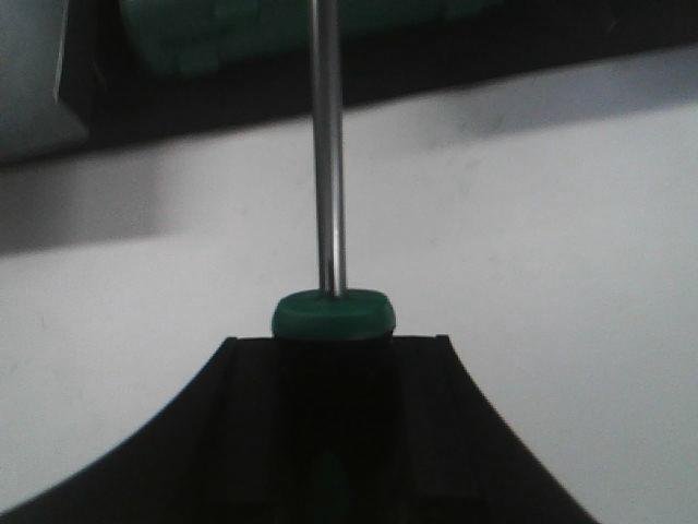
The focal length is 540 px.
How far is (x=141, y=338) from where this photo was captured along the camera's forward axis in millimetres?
429

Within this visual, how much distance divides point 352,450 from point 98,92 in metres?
0.487

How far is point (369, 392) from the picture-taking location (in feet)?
0.306

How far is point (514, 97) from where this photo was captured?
1.672 ft

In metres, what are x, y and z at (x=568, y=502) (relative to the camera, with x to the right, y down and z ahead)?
(0.028, 0.032, 0.066)

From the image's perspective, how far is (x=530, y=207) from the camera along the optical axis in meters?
0.459

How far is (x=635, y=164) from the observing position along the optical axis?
0.471m

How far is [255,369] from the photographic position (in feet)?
0.308

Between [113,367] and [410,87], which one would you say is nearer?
[113,367]

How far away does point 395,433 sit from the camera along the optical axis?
80 millimetres

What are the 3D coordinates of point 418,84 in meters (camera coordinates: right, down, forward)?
(0.078, -0.146, 0.514)

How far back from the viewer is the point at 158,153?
50.9 cm

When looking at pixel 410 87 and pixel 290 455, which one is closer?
pixel 290 455

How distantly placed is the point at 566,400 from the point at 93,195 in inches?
16.87

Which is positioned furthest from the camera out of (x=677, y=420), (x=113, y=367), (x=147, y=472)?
(x=113, y=367)

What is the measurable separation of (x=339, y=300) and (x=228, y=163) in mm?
418

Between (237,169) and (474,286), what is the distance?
235 mm

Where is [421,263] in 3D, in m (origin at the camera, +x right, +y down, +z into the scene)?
(0.070, 0.021, 0.443)

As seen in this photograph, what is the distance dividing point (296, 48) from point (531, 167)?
23.7cm

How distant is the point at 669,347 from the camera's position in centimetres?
39.9

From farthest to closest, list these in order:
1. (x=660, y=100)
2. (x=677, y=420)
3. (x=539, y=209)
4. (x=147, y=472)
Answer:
(x=660, y=100), (x=539, y=209), (x=677, y=420), (x=147, y=472)

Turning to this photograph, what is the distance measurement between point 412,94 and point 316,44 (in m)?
0.406

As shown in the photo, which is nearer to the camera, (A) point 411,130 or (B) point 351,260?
(B) point 351,260
